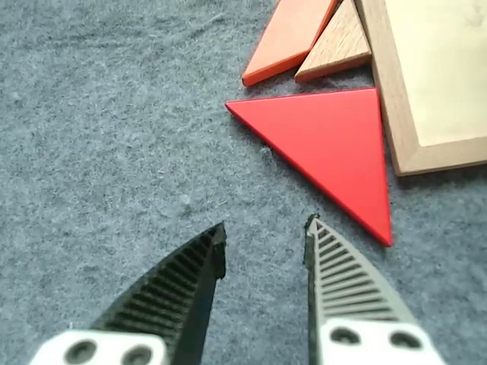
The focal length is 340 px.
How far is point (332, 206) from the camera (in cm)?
15.0
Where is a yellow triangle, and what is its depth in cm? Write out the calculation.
Location: (342, 49)
Opposite edges: (320, 37), (361, 64)
Apparent size = sqrt((361 - 320)^2 + (64 - 37)^2) = 49 px
Real size: about 2.2 cm
Depth = focal length * real size / apparent size = 340 * 2.2 / 49 = 15.3 cm
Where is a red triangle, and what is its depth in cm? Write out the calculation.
Location: (329, 133)
Opposite edges: (307, 176), (376, 95)
Apparent size = sqrt((376 - 307)^2 + (176 - 95)^2) = 106 px
Real size: about 4.5 cm
Depth = focal length * real size / apparent size = 340 * 4.5 / 106 = 14.4 cm
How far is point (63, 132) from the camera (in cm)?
18.9
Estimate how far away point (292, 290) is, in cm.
14.7
